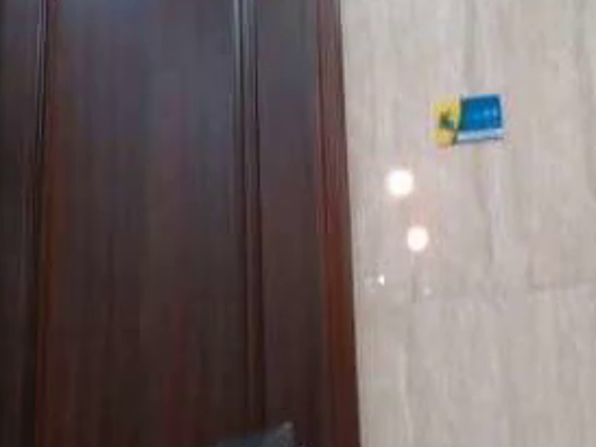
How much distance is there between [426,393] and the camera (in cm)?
109.6

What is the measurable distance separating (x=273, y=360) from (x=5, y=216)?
1.790 feet

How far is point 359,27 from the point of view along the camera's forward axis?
48.09 inches

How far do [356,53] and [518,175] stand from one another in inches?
12.45

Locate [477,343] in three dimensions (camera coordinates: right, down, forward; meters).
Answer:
(0.283, 0.141, 1.094)

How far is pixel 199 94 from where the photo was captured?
4.524 feet

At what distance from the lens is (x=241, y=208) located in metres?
1.319

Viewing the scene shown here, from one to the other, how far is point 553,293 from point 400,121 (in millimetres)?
329

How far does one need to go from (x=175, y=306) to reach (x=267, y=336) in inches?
6.81

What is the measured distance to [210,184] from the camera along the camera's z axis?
1342 mm

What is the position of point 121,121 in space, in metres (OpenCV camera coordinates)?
(-0.321, -0.145, 1.403)

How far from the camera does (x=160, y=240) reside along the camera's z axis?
134.3 cm

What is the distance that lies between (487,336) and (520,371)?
6.5cm

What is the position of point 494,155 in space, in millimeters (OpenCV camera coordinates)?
(325, -85, 1138)

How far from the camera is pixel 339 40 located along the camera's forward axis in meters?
1.226

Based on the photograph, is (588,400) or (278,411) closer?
(588,400)

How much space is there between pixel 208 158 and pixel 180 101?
0.104 m

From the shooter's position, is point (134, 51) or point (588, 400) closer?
point (588, 400)

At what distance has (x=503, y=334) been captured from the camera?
3.573 feet

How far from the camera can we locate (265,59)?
4.449 ft
